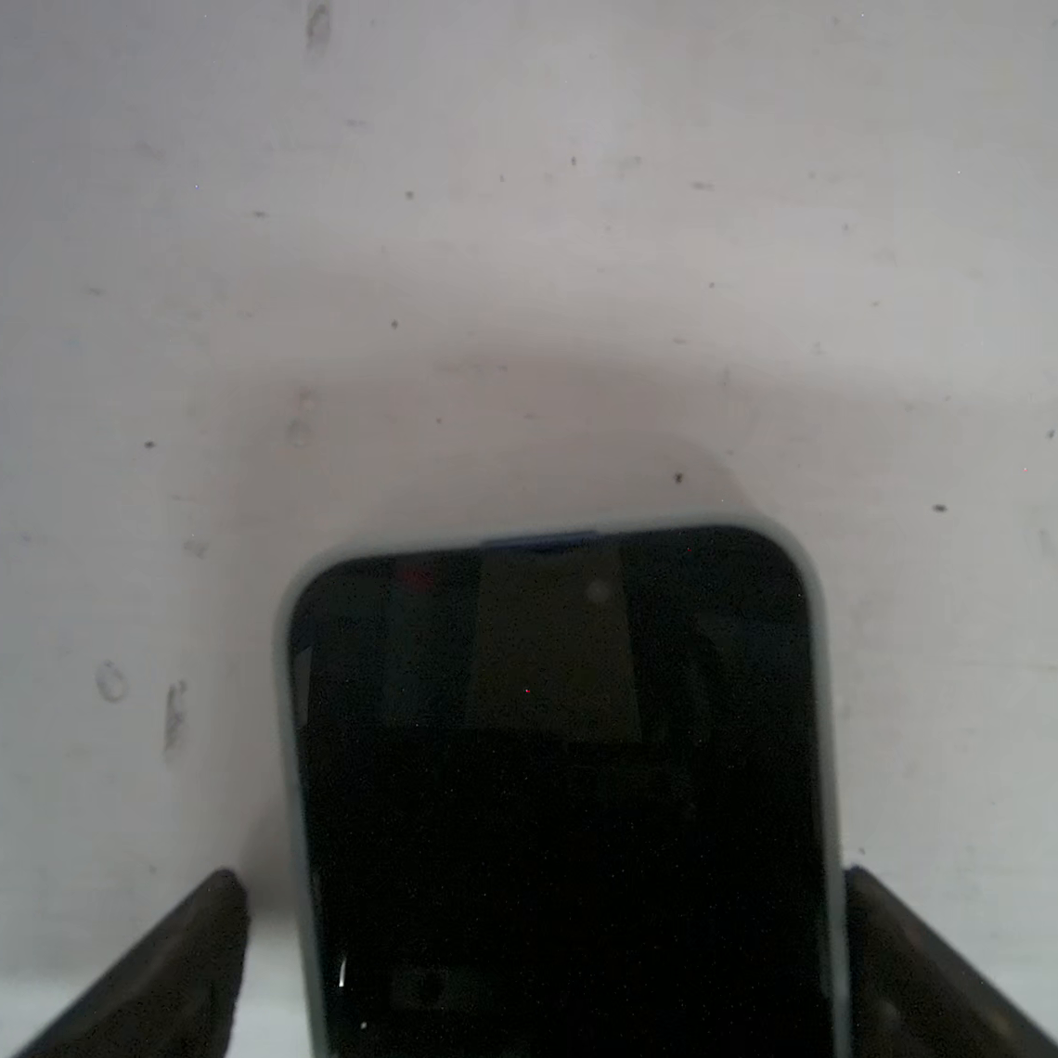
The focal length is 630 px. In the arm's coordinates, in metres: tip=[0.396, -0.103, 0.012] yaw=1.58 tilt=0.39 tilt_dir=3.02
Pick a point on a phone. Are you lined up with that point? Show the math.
Phone: at (528, 964)
Spot straight below the gripper: (528, 905)
Error right in the image: about 0.000 m
Error up in the image: about -0.002 m
Image right, in the arm's axes = (cos(yaw), sin(yaw)) = (cos(1.58), sin(1.58)) = (-0.009, 1.000)
Image up, in the arm's axes = (-sin(yaw), cos(yaw)) = (-1.000, -0.009)
Move = error right * image right + error up * image up = 0.000 * (-0.009, 1.000) + (-0.002) * (-1.000, -0.009) = (0.002, 0.000) m
Goal = tip + move = (0.396, -0.103) + (0.002, 0.000) = (0.398, -0.103) m
Distance to move = sqrt(0.002^2 + 0.000^2) = 0.002 m
Lined up (within 0.02 m)? 0.002 < 0.02, so yes
